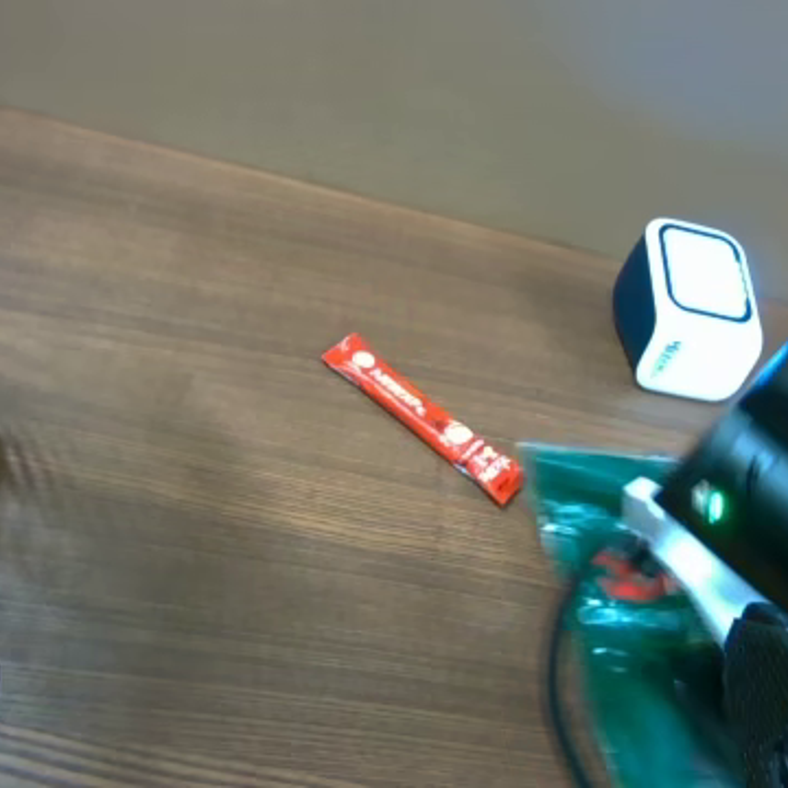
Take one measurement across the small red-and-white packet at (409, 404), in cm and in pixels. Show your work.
Actual size ≈ 15.1 cm
Edge pixels: (338, 346), (517, 491)
Size in pixels = √((517 - 338)² + (491 - 346)²) = 230 px
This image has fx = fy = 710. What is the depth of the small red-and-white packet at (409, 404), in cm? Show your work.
Distance = focal length × actual size / size in pixels = 710 × 15.1 / 230 = 46.6 cm
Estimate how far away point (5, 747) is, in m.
0.279
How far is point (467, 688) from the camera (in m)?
0.343
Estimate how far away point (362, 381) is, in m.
0.469
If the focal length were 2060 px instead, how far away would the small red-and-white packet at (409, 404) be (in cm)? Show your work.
Distance = focal length × actual size / size in pixels = 2060 × 15.1 / 230 = 135.2 cm
